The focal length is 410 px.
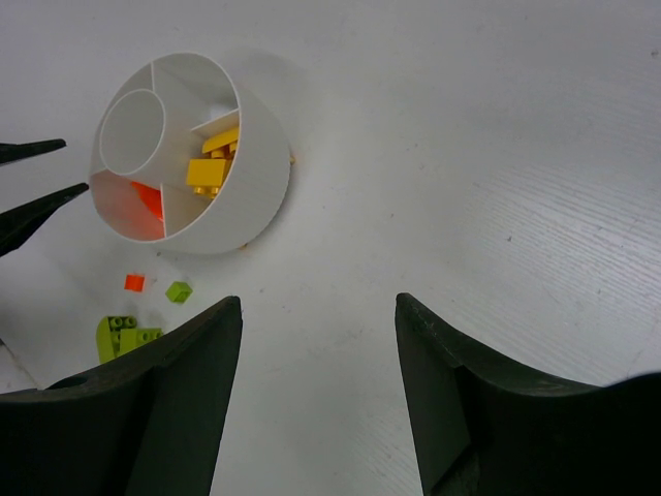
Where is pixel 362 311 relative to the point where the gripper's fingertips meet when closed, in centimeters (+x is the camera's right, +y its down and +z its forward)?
(2.8, 2.9, 17.2)

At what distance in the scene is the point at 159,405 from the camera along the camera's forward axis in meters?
0.078

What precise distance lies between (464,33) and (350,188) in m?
0.151

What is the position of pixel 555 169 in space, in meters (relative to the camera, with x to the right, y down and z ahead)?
(0.154, -0.056, 0.280)

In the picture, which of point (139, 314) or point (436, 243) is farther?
point (139, 314)

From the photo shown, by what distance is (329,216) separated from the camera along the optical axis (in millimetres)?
343

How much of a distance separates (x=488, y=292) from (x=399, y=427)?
0.117 metres

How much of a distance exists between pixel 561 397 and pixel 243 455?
0.357 meters

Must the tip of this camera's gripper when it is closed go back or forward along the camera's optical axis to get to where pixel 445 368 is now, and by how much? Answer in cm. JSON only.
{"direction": "back", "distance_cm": 6.6}

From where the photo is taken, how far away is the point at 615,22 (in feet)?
0.913

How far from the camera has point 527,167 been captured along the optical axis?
287 millimetres

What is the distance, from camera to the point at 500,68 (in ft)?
0.999

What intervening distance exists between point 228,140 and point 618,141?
26.2 cm

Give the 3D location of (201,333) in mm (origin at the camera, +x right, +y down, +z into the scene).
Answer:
(-34, 21, 105)

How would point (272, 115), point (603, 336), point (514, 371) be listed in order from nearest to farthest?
point (514, 371) → point (603, 336) → point (272, 115)

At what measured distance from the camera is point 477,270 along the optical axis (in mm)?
291

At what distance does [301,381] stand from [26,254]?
40.1cm

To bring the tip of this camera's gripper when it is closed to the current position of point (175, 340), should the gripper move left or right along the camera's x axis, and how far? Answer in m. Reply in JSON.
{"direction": "left", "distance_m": 0.033}

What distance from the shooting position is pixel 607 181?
0.267 m

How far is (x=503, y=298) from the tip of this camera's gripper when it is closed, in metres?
0.182

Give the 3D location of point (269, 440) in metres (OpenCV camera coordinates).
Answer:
(-0.053, 0.158, 0.337)

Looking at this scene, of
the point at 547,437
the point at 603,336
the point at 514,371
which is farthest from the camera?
the point at 603,336

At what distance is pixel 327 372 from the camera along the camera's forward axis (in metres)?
0.325

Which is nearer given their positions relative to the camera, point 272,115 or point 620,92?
point 620,92

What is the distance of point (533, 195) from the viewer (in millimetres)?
283

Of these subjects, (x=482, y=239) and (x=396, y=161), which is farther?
(x=396, y=161)

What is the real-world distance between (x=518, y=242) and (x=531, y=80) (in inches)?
4.72
